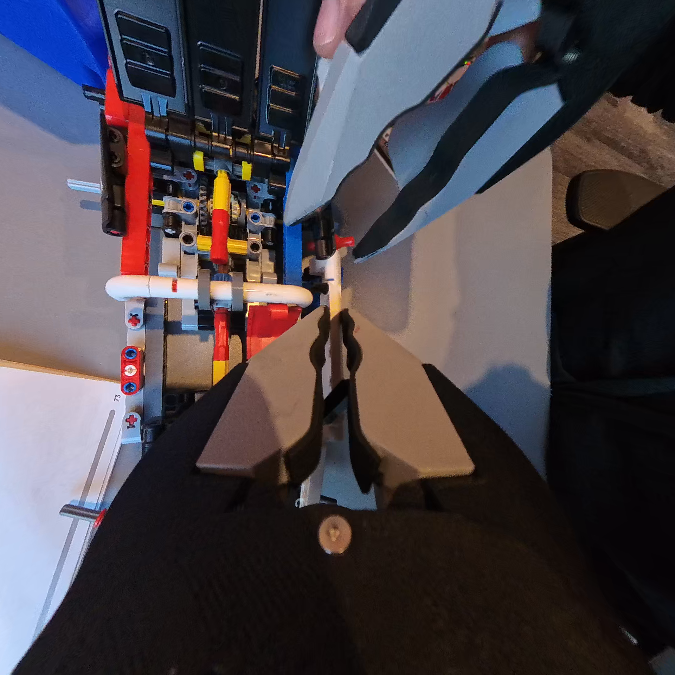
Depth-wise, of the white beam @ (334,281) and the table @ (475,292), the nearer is the white beam.
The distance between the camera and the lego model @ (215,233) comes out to 12.8 centimeters.
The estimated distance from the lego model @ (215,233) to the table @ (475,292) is 21.0 centimeters.
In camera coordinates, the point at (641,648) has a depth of 23.4 centimeters.
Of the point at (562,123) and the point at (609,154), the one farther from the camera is the point at (609,154).
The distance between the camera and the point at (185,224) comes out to 13.9 centimeters.
